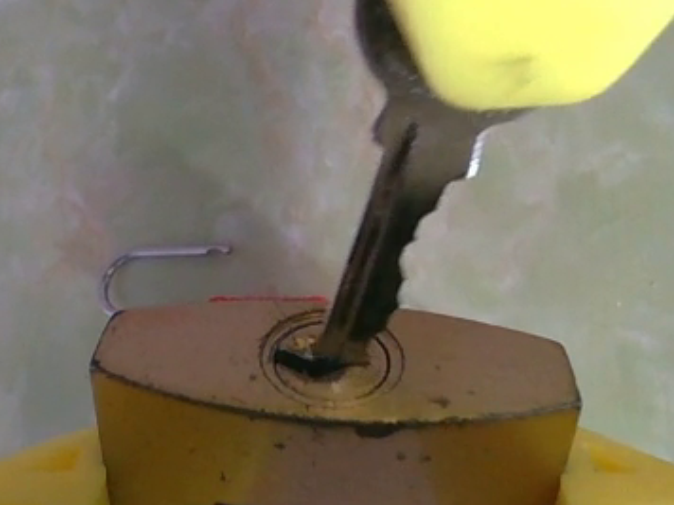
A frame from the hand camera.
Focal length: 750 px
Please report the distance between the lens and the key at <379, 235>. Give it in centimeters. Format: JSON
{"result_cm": 7.1}
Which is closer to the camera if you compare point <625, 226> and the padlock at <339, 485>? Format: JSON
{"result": "padlock at <339, 485>"}
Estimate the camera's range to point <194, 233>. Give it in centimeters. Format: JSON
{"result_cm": 29.3}
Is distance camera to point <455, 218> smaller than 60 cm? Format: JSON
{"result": true}
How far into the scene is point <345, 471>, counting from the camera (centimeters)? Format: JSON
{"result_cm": 7.1}
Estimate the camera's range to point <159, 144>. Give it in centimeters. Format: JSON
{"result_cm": 30.7}
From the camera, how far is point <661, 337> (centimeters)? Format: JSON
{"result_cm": 23.1}
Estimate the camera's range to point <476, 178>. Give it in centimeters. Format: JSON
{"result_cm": 25.9}
